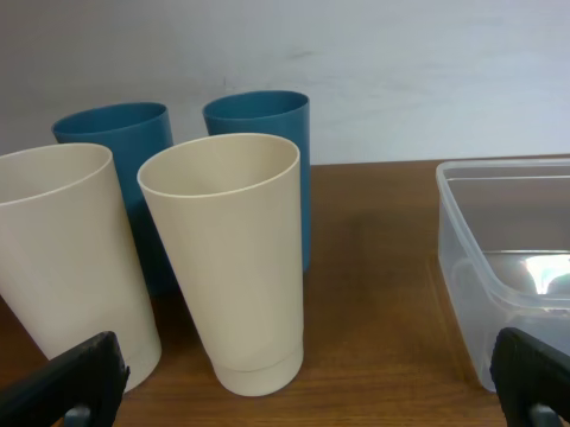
sideways offset the blue cup near <283, 118> vs gripper
Answer in cm. Left 2.1 centimeters
sideways offset the container near <565, 237> vs gripper
Answer in cm. Right 25.1 centimeters
how far till the fingertips are even with the container near <565, 237>
Answer in cm. Around 25.9 centimeters
How much more forward travel do the fingers need to be level with the blue cup near <283, 118> in cm? Around 21.9 centimeters
What's the image-vertical offset of the blue cup near <283, 118> from the gripper's line in the wrist camera in cm? Up 1.0 centimeters
